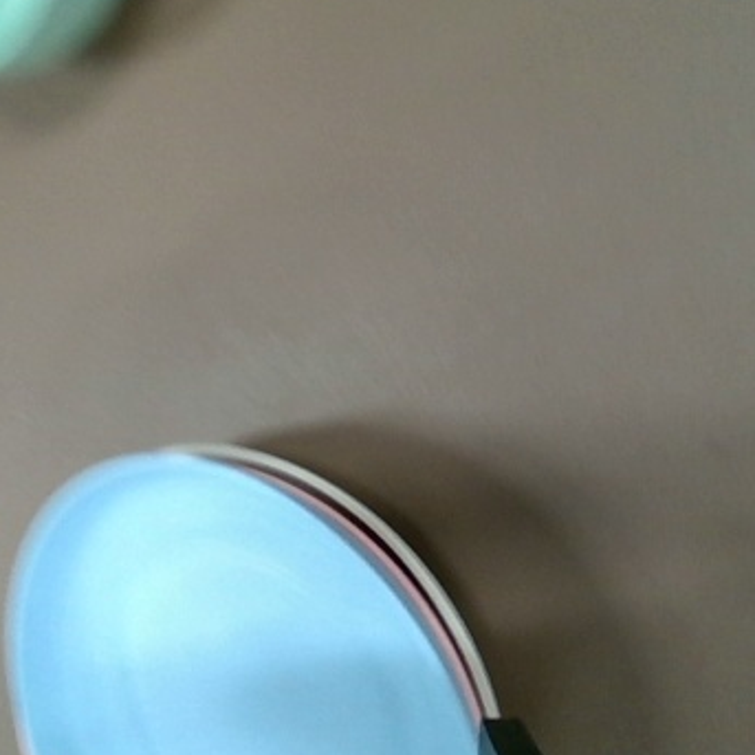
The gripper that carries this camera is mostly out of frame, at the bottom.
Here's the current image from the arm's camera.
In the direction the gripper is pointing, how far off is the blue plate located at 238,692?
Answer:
12.5 cm
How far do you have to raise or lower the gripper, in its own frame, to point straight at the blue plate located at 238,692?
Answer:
down: 4.6 cm
